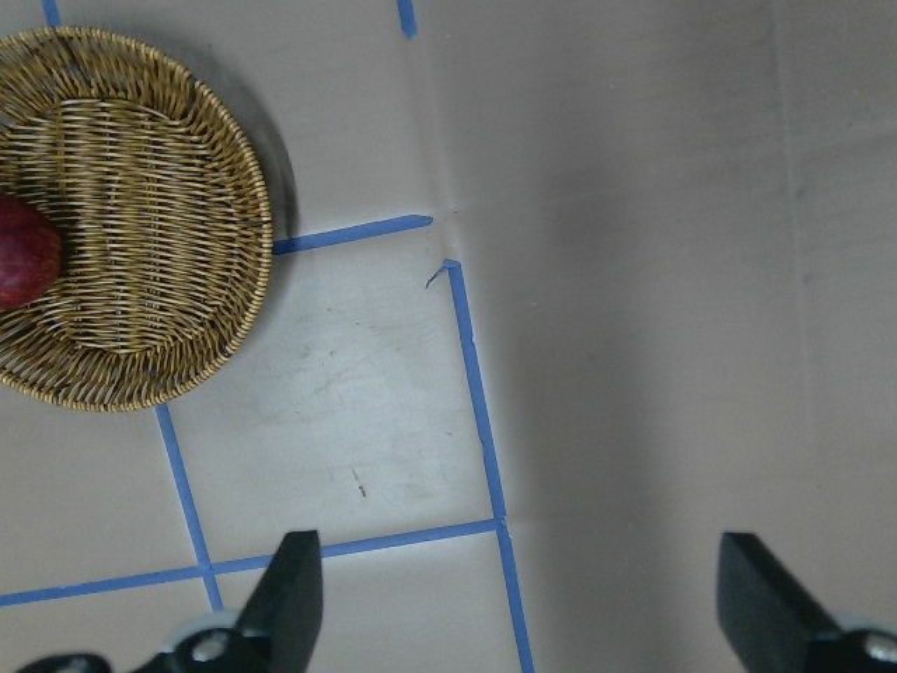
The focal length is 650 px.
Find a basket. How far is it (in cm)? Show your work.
Position in the image: (154, 267)
Endpoints: (136, 41), (136, 408)
Apparent span = 408 - 41 = 367 px
Real span ≈ 24.2 cm
Distance from the camera = focal length * real span / apparent span = 650 * 24.2 / 367 = 42.9 cm
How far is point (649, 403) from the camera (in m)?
0.472
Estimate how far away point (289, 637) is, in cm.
12.3
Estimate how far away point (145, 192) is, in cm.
44.8
